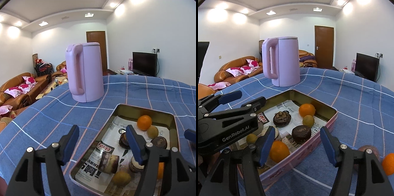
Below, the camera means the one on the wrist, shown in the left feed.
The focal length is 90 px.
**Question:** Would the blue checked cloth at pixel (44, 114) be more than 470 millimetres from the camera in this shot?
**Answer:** Nope.

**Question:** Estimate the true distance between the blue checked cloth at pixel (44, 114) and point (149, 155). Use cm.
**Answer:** Approx. 29.7 centimetres.

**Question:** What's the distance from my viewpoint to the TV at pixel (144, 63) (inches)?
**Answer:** Approx. 61.9 inches.

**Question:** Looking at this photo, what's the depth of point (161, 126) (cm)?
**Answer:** Approx. 18.7 centimetres.

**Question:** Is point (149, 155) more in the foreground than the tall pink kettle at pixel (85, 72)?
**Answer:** Yep.

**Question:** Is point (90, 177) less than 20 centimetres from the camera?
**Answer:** Yep.

